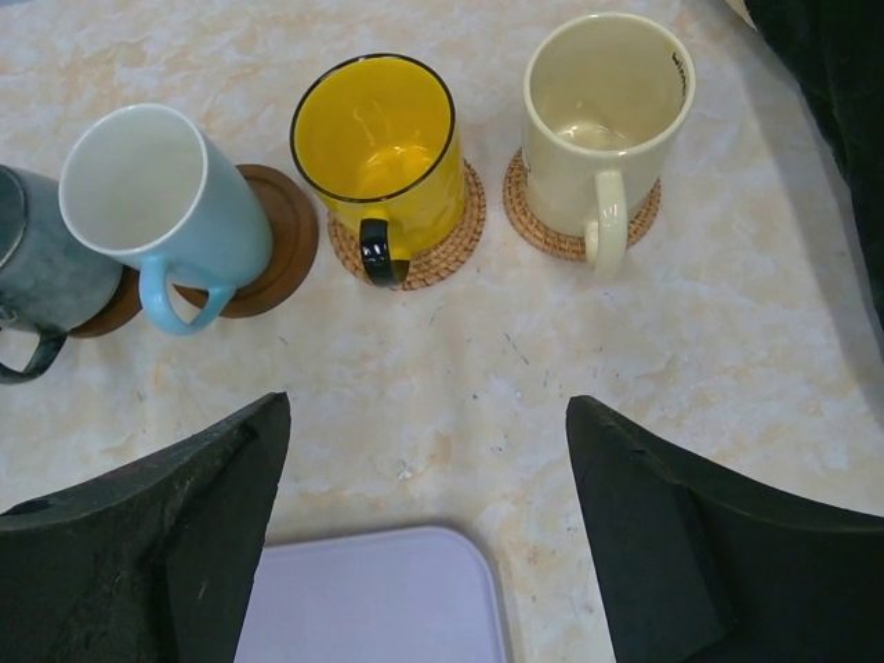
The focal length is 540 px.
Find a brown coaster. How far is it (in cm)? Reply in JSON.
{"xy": [286, 206], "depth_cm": 36.9}
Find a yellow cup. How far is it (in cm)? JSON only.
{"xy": [376, 145], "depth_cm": 34.6}
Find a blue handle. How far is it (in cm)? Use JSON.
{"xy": [155, 268], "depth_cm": 26.5}
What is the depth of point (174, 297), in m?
0.38
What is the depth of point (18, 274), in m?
0.30
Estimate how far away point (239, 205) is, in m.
0.30
